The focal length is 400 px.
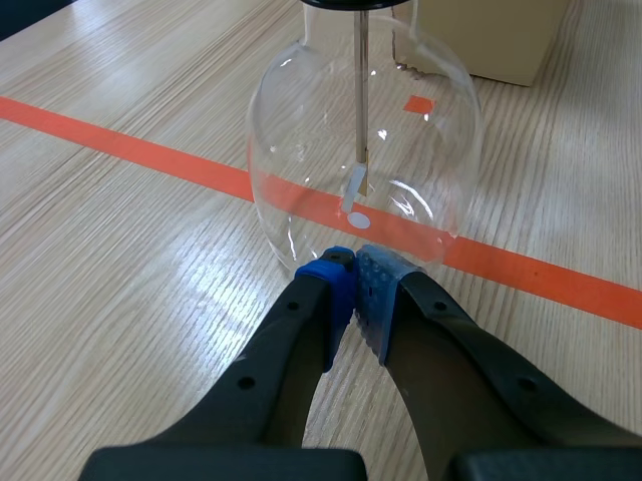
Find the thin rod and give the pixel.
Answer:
(359, 89)

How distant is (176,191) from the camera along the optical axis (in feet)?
0.751

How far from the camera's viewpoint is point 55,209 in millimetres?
227

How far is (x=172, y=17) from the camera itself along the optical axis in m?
0.374

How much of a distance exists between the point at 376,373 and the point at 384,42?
12.0cm

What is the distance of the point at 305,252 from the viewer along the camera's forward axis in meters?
0.195

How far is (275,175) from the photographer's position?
229 millimetres

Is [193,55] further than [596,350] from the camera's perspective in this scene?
Yes

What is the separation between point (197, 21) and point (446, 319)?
0.384 m

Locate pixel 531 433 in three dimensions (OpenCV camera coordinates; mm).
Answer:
(36, 32, 67)

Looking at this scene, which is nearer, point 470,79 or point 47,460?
point 47,460

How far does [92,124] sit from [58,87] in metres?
0.071

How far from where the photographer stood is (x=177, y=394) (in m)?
0.160

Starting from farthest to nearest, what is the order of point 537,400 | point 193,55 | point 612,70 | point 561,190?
point 193,55 → point 612,70 → point 561,190 → point 537,400

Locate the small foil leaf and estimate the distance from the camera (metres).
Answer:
(353, 186), 0.214 metres

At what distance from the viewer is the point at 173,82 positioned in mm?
302

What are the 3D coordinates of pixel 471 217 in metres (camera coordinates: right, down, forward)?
(0.077, -0.016, 0.205)

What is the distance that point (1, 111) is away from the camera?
0.292m

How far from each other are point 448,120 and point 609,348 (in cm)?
16.0
